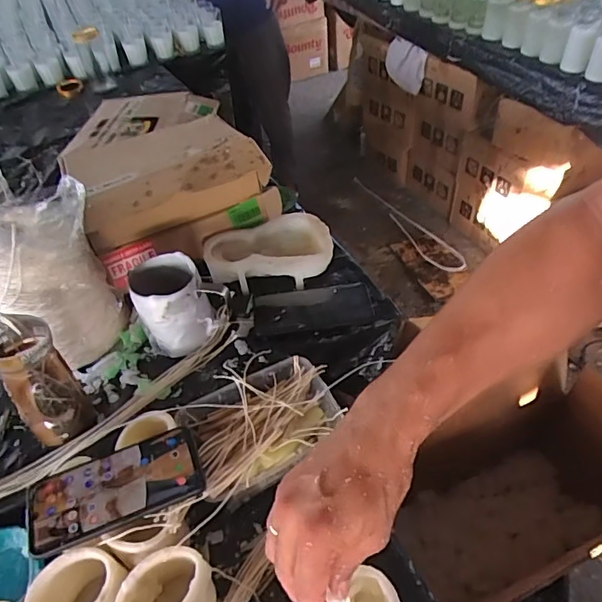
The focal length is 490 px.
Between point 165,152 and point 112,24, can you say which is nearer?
point 165,152

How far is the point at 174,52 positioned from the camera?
136.0cm

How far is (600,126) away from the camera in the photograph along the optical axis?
45.80 inches

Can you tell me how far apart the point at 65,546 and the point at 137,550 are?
6.2 centimetres

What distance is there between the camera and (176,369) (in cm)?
59.5

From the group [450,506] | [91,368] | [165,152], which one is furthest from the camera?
[450,506]

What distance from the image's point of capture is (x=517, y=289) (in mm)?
354

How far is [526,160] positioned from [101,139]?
125.0 cm

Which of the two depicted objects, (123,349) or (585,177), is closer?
(123,349)

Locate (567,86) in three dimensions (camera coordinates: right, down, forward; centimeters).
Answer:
(67.7, -54.4, 123.6)

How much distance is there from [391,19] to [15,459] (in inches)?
73.56

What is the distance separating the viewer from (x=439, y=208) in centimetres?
192.4

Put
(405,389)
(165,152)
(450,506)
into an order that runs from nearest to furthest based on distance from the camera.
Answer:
(405,389), (165,152), (450,506)

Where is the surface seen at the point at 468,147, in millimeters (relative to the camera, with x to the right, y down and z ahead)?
(594, -545, 1727)

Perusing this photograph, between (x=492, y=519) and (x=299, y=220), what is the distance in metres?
0.58

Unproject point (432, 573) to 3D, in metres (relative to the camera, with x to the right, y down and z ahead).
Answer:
(0.200, 0.415, 0.740)

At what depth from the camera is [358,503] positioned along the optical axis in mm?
313

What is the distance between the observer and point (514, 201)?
1646mm

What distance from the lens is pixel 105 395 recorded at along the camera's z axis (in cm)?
58.9

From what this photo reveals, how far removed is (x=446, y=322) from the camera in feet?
1.20

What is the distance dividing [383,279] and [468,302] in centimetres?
138.1

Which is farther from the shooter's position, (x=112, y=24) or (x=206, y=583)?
(x=112, y=24)

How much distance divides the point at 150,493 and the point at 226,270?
0.33 metres
